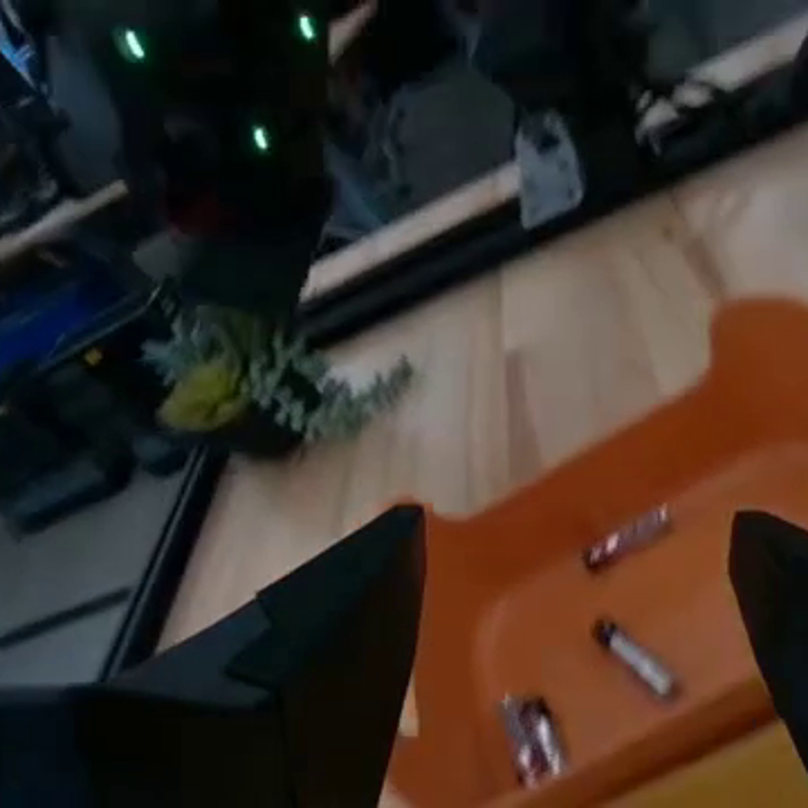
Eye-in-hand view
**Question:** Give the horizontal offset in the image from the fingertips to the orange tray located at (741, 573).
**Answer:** Best guess: 2.3 cm to the right.

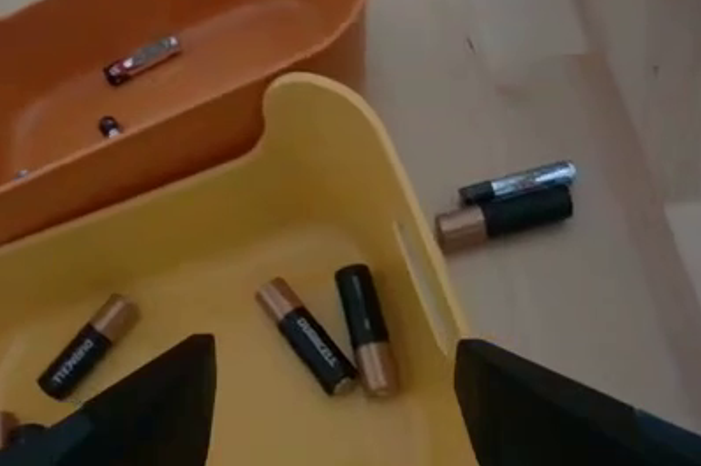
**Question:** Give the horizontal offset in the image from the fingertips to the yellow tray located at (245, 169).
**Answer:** Best guess: 2.4 cm to the left.

